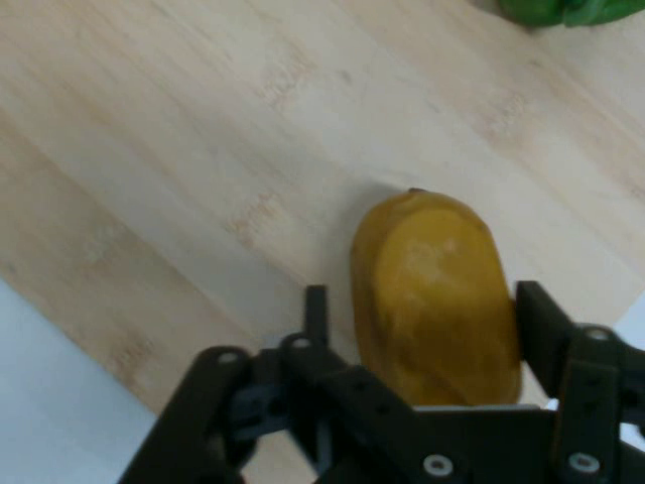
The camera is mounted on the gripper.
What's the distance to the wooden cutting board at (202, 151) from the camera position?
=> 23.0 centimetres
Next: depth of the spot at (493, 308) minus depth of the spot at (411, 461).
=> 9.0 centimetres
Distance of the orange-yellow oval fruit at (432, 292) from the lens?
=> 18.5 centimetres
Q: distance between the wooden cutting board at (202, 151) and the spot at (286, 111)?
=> 3.6 centimetres
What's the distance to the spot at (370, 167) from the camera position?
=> 23.5 centimetres
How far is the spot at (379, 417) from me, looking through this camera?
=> 10.5 centimetres
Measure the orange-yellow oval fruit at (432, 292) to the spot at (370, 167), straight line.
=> 6.8 centimetres
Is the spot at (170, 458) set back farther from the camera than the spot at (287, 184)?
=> no
